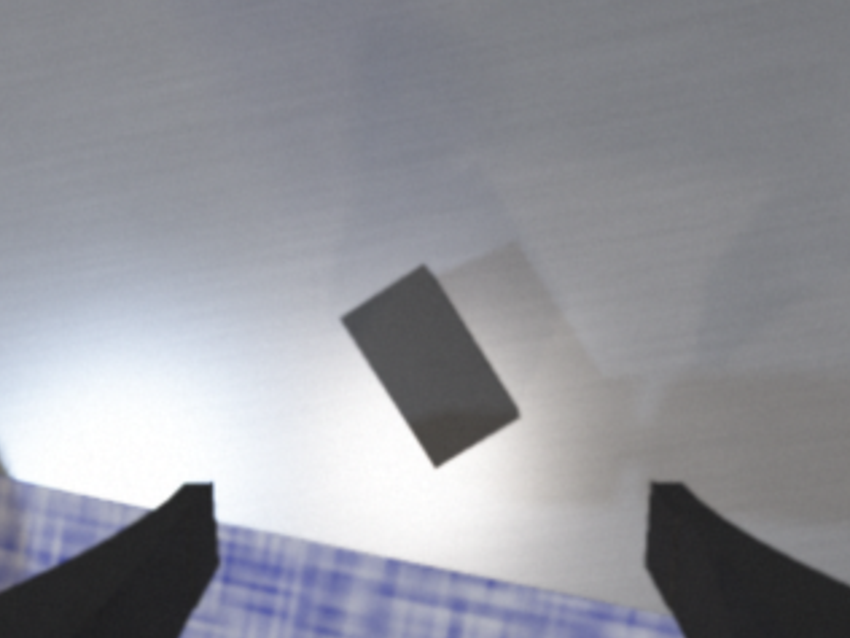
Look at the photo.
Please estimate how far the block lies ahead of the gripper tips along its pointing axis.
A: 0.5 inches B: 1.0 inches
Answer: B
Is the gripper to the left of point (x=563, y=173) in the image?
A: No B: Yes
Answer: B
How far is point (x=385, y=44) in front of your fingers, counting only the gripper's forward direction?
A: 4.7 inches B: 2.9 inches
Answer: B
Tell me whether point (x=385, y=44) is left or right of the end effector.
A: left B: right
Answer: A
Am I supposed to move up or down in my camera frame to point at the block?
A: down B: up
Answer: B
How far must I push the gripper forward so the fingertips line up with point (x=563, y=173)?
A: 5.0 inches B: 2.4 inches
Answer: B
